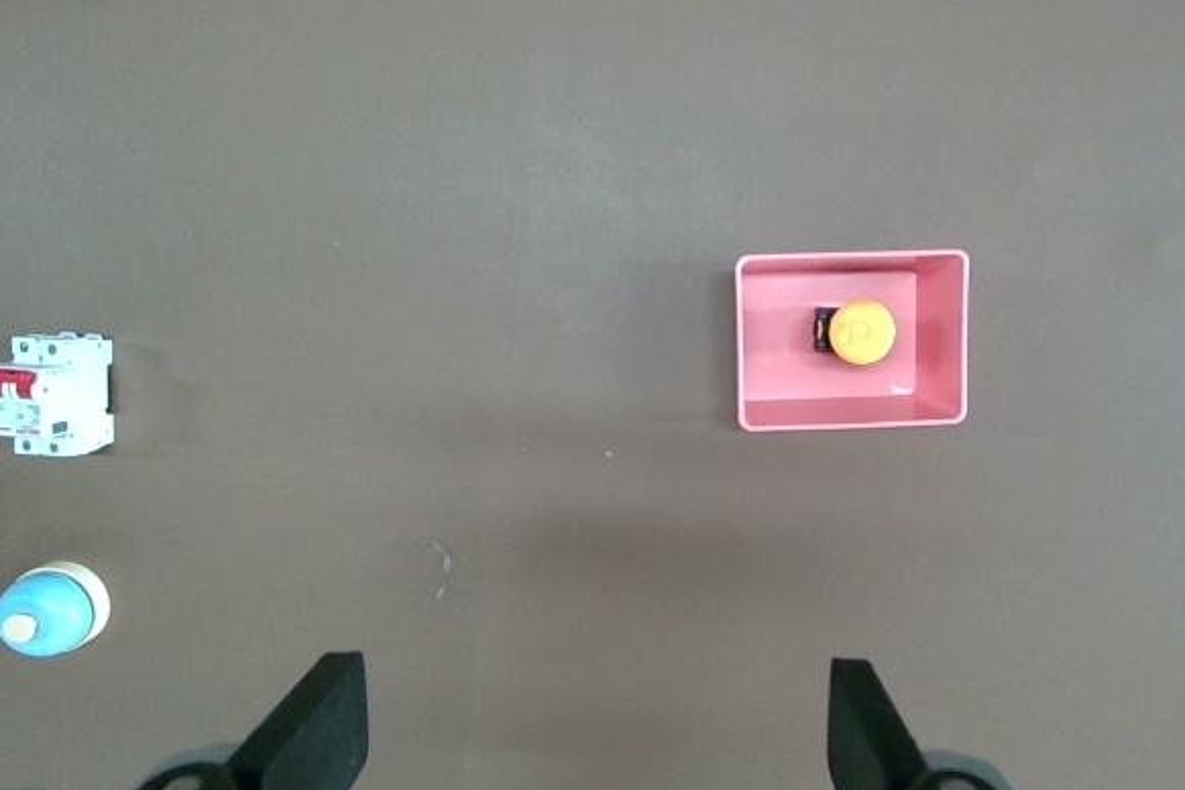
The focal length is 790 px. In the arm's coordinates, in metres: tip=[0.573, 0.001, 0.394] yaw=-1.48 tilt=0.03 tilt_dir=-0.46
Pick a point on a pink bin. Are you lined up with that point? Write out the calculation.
Pink bin: at (795, 387)
Spot straight below the gripper: (628, 423)
Gap right in the image ≈ 0.119 m
Gap up in the image ≈ 0.023 m
Image right, in the arm's axes = (cos(yaw), sin(yaw)) = (cos(-1.48), sin(-1.48)) = (0.091, -0.996)
Image up, in the arm's axes = (-sin(yaw), cos(yaw)) = (0.996, 0.091)
Move = gap right · image right + gap up · image up = 0.119 · (0.091, -0.996) + 0.023 · (0.996, 0.091) = (0.034, -0.116) m
Goal = tip + move = (0.573, 0.001) + (0.034, -0.116) = (0.607, -0.115) m
Length of the move = √(0.034² + (-0.116)²) = 0.121 m
Lined up (within 0.02 m)? 0.121 ≥ 0.02, so no
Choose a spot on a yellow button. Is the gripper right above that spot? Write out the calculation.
Yellow button: at (862, 332)
Spot straight below the gripper: (628, 423)
Gap right in the image ≈ 0.143 m
Gap up in the image ≈ 0.063 m
Image right, in the arm's axes = (cos(yaw), sin(yaw)) = (cos(-1.48), sin(-1.48)) = (0.091, -0.996)
Image up, in the arm's axes = (-sin(yaw), cos(yaw)) = (0.996, 0.091)
Move = gap right · image right + gap up · image up = 0.143 · (0.091, -0.996) + 0.063 · (0.996, 0.091) = (0.076, -0.137) m
Goal = tip + move = (0.573, 0.001) + (0.076, -0.137) = (0.649, -0.136) m
Length of the move = √(0.076² + (-0.137)²) = 0.157 m
Lined up (within 0.02 m)? 0.157 ≥ 0.02, so no
